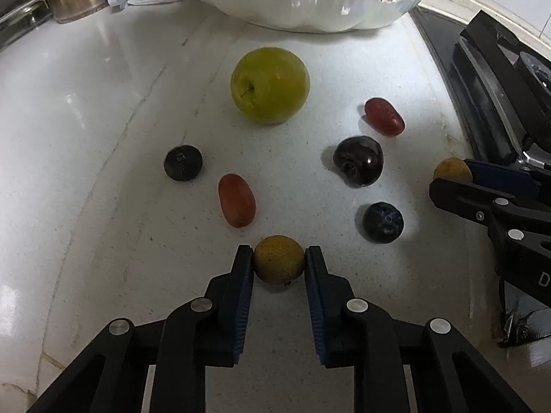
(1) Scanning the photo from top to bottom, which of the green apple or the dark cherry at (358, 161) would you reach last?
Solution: The dark cherry
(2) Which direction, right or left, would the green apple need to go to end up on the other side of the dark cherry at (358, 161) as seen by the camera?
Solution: Right
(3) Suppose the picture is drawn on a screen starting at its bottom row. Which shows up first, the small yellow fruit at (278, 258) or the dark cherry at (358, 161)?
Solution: The small yellow fruit
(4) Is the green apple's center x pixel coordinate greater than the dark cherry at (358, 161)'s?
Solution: No
